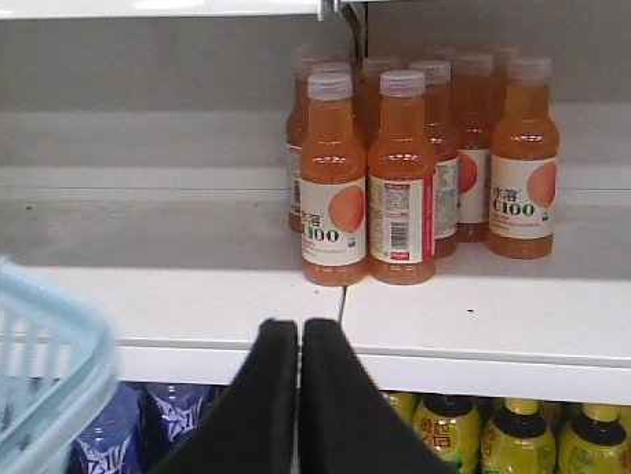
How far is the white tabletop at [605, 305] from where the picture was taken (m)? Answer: about 0.598 m
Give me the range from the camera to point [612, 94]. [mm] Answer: about 776 mm
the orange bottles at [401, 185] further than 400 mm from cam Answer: yes
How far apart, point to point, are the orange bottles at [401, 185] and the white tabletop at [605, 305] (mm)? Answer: about 201 mm
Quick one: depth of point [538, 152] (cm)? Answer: about 64.9 cm
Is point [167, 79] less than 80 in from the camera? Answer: yes
